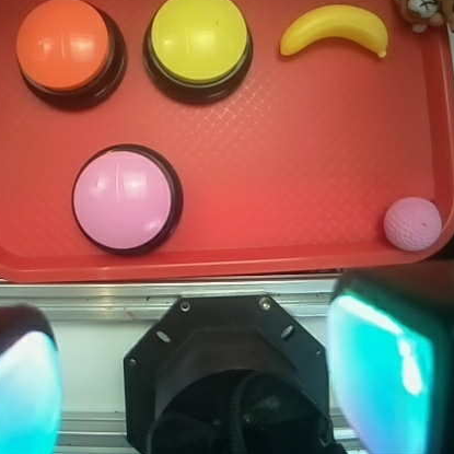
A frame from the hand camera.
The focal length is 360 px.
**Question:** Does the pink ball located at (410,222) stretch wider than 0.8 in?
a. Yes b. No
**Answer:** a

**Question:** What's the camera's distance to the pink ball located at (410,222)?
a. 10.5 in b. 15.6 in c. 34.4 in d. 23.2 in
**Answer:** a

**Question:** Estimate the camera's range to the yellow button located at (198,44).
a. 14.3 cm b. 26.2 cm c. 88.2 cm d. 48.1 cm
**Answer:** b

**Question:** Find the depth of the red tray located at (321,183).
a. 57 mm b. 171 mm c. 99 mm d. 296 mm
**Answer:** d

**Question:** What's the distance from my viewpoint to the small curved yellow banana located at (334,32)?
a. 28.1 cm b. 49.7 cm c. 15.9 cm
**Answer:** a

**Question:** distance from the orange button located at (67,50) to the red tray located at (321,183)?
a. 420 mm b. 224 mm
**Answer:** b

